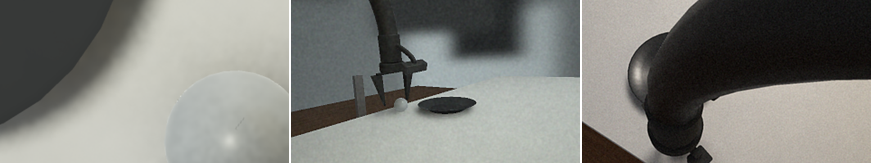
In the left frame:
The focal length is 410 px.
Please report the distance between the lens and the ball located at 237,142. The depth is 103 millimetres.
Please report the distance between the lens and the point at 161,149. The depth is 155 millimetres.
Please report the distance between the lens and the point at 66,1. The depth is 117 millimetres.
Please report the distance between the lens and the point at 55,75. The depth is 124 millimetres.
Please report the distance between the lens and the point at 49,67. The depth is 124 millimetres.
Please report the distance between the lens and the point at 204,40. The depth is 133 millimetres.
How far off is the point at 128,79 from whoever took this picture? Roughly 144 millimetres from the viewpoint.
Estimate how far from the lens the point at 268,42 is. About 131 millimetres from the camera.
